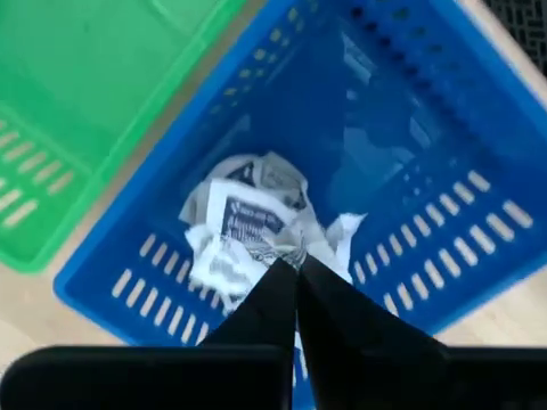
* **which farther point (22, 245) or point (223, 67):** Point (22, 245).
* **point (97, 263) to point (401, 40) depth separation:** 2.2 centimetres.
* **3D distance between point (223, 67) and point (474, 216):** 10.8 centimetres.
* **point (474, 216) depth value:** 14.2 centimetres.
* **depth at point (478, 119):** 12.6 centimetres.
